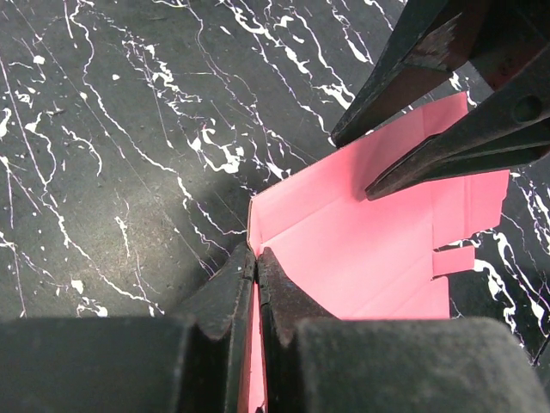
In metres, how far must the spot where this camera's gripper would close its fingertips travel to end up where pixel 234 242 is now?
0.121

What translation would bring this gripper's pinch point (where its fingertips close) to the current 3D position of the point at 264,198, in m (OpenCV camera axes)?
(0.003, -0.022, 0.003)

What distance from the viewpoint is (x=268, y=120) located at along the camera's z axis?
0.305m

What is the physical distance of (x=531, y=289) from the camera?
15.10 inches

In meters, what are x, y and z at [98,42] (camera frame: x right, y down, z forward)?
(-0.128, -0.118, 0.263)

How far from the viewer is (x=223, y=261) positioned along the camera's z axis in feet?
0.857

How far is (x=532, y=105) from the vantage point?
4.89 inches

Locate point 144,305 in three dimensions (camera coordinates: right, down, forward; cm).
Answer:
(-8.3, 6.3, 23.3)

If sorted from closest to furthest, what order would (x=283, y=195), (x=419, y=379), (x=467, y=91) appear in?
(x=419, y=379)
(x=283, y=195)
(x=467, y=91)

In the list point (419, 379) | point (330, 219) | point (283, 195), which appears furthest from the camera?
point (330, 219)

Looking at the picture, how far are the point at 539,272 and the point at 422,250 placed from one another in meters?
0.236

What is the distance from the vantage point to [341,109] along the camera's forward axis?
1.112ft

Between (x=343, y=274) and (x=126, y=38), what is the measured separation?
0.752 ft

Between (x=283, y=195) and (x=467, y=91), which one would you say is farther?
(x=467, y=91)

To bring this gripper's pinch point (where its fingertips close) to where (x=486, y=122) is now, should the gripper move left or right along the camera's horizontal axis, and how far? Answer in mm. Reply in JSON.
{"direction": "right", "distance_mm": 84}

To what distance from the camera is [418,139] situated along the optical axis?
0.202 m

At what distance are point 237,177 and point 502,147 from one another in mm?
176

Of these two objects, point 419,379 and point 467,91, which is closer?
point 419,379

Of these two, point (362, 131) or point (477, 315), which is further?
point (477, 315)

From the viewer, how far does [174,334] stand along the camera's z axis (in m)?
0.035

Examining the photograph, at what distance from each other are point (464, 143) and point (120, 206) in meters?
0.202

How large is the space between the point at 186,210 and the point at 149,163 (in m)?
0.041

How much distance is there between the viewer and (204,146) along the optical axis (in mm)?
277

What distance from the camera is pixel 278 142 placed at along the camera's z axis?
0.304 meters

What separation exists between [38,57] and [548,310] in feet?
1.665

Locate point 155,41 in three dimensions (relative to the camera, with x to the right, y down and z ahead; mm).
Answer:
(-91, -126, 281)

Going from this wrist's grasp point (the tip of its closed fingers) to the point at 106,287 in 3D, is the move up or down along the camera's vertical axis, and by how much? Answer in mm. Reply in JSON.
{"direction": "down", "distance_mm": 32}
